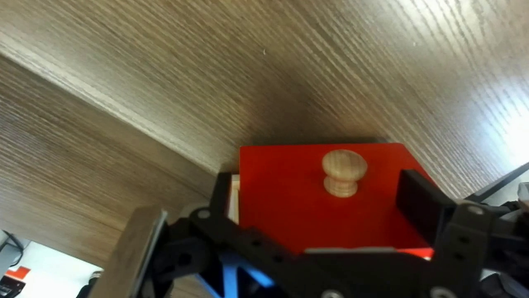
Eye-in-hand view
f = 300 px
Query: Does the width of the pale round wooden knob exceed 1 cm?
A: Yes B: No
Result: A
